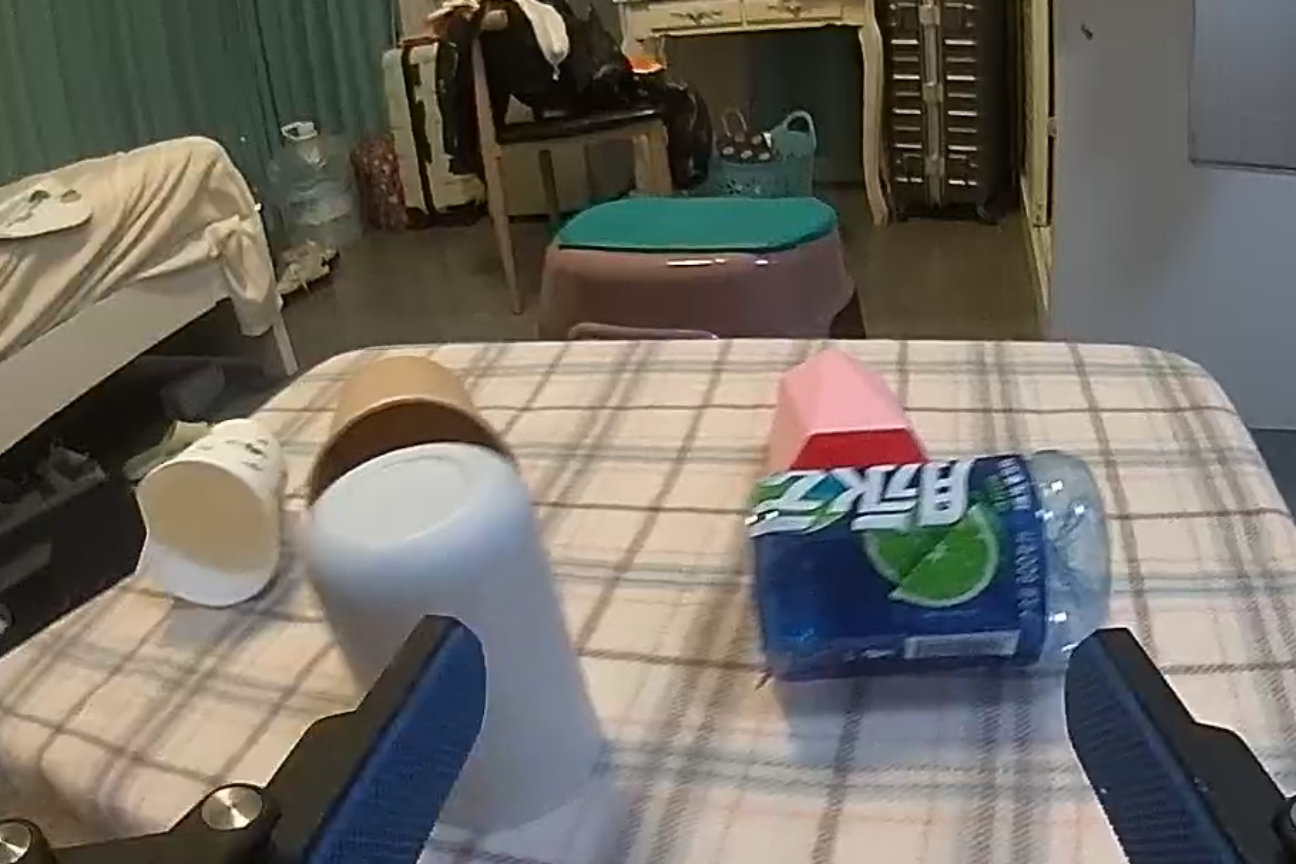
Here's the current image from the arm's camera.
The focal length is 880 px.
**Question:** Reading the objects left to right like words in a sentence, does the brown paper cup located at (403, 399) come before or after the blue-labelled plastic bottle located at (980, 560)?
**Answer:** Before.

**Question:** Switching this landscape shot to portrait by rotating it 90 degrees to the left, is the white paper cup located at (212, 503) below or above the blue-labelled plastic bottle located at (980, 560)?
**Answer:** Below.

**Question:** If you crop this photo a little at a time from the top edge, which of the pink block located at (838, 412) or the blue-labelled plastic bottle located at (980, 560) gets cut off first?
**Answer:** The pink block.

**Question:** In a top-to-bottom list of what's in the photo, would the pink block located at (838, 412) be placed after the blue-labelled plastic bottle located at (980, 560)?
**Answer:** No.

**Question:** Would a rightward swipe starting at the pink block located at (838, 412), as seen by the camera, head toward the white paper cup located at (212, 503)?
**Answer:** No.

